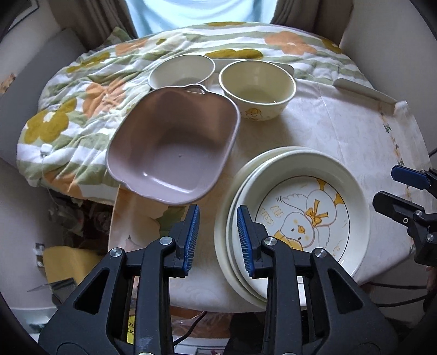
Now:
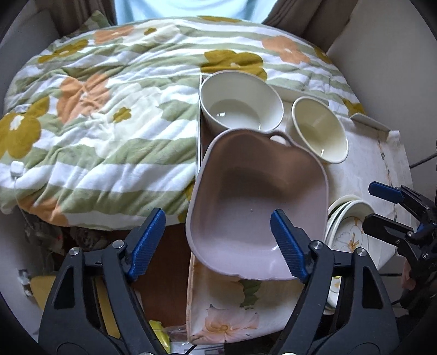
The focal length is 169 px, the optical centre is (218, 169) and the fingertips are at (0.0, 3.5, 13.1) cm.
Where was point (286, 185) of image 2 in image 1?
[216, 136]
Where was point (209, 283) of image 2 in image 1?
[134, 215]
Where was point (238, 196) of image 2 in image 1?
[172, 145]
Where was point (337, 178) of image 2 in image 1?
[300, 137]
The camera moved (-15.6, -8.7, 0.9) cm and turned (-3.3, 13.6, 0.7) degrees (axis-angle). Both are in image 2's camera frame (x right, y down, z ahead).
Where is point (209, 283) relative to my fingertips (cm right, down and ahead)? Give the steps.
Match in image 1: (134, 215)
Lens distortion: too large to triangulate
Estimated depth: about 17.0 cm
Right of the camera: about -1.2 cm
Down from the camera: about 13.8 cm
Offset = (right, down, depth) - fingertips = (-1.2, 13.8, 17.0) - (0.0, 3.5, 13.1) = (-1.2, 10.3, 3.9) cm
If I closed now, would that point be between the fingertips? no
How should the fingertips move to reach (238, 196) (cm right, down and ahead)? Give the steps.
Match in image 1: (172, 145)
Lens distortion: small
With the camera's turn undone = (172, 145) rotated by (3.3, -13.6, -0.7) degrees = (124, 133)
Shift in x = 124 - 238 = -114 px
Pixels from centre = 124 - 218 = -94 px
Depth = (focal length * move right - pixels from centre * move ahead) / shift = (169 * (-15.6) - (-94) * 0.9) / (-114) = (-2636.4 - (-84.6)) / (-114) = -2551.8 / (-114) = 22.4 cm
Right of the camera = (x - centre x) * depth / focal length = (238 - 218) * 22.4 / 169 = 2.7 cm
Down from the camera = (y - centre y) * depth / focal length = (196 - 169) * 22.4 / 169 = 3.6 cm
Offset = (right, down, depth) - fingertips = (2.7, 3.6, 22.4) - (0.0, 3.5, 13.1) = (2.7, 0.1, 9.3) cm
If I closed now, would that point be between the fingertips? no
